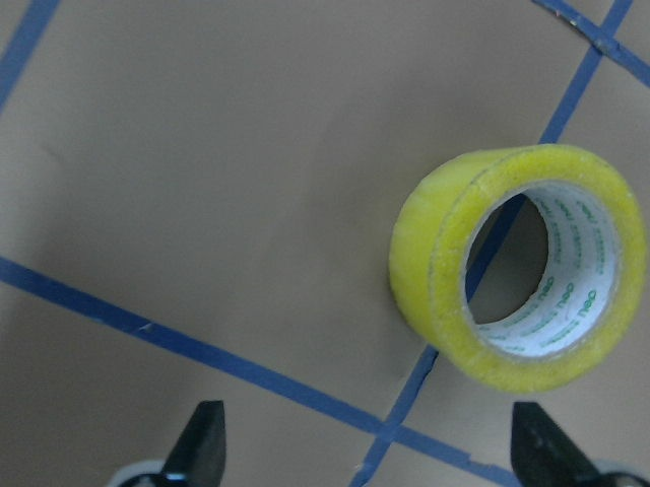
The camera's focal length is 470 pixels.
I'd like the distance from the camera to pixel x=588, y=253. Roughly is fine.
Pixel x=588, y=253 sits about 22 cm away.
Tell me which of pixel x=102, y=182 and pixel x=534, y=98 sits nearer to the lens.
Pixel x=102, y=182 sits closer.
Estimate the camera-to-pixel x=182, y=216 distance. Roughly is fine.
Pixel x=182, y=216 sits about 21 cm away.
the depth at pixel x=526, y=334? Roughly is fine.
Roughly 23 cm.
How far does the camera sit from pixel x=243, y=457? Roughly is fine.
Roughly 23 cm from the viewpoint.
